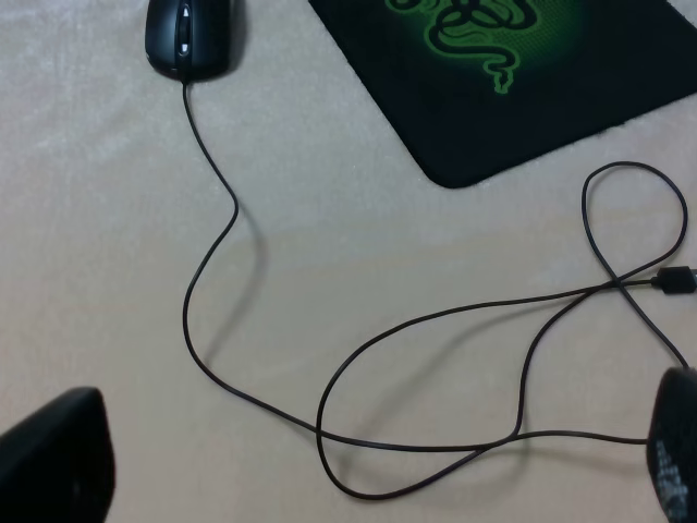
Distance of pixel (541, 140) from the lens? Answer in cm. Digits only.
43.7
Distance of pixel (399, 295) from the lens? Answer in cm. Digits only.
37.8
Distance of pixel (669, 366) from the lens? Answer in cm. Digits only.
35.8
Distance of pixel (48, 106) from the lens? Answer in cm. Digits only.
45.0
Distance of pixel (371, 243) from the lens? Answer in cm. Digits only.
39.6
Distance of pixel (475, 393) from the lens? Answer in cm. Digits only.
34.9
